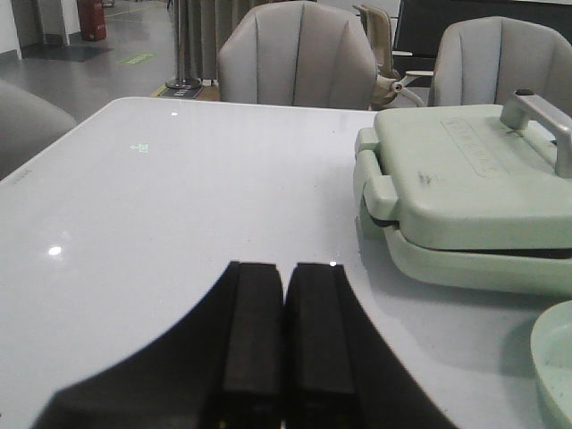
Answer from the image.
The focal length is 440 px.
how much farther the spot at (x=290, y=46) is than the spot at (x=462, y=156) (inches): 40.1
how much farther the spot at (x=290, y=50) is than the spot at (x=189, y=164) (inches): 31.7
how much farther the spot at (x=125, y=118) is than the spot at (x=238, y=256) (inches): 13.9
distance from camera to the spot at (x=454, y=393) (inches): 12.1
dist the spot at (x=125, y=118) to the spot at (x=189, y=164) (inches): 9.3
